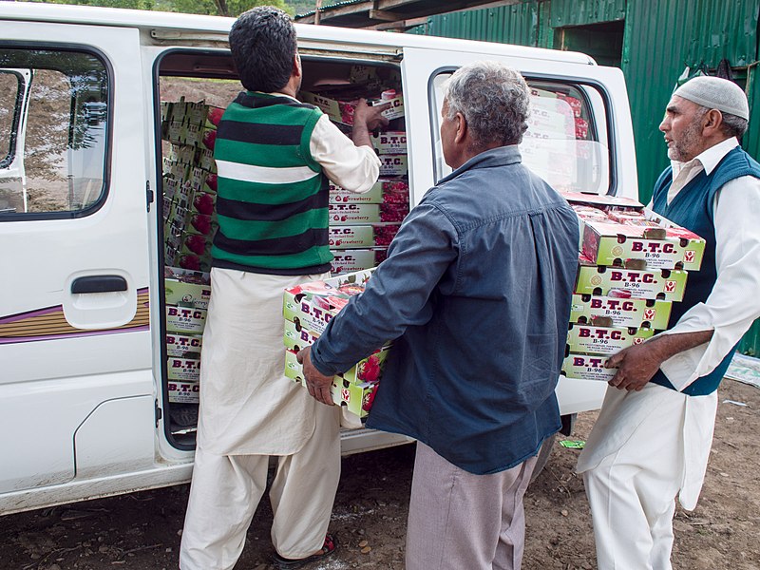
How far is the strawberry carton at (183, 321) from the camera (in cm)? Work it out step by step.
Edges: (165, 317), (205, 322)
Physical size ≈ 18.1 cm
Size in the image = √((205 − 165)² + (322 − 317)²) = 40 px
Focal length ≈ 700 px
Depth = focal length × physical size ÷ size in the image = 700 × 18.1 ÷ 40 = 316.8 cm
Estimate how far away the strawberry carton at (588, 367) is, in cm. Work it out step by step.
Edges: (562, 366), (615, 370)
Physical size ≈ 19.2 cm
Size in the image = √((615 − 562)² + (370 − 366)²) = 53 px
Depth = focal length × physical size ÷ size in the image = 700 × 19.2 ÷ 53 = 253.6 cm
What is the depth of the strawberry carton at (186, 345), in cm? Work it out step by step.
Edges: (166, 345), (201, 346)
Physical size ≈ 16.2 cm
Size in the image = √((201 − 166)² + (346 − 345)²) = 35 px
Depth = focal length × physical size ÷ size in the image = 700 × 16.2 ÷ 35 = 324.0 cm
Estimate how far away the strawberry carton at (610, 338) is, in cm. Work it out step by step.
Edges: (568, 331), (652, 336)
Physical size ≈ 29.5 cm
Size in the image = √((652 − 568)² + (336 − 331)²) = 84 px
Depth = focal length × physical size ÷ size in the image = 700 × 29.5 ÷ 84 = 245.8 cm
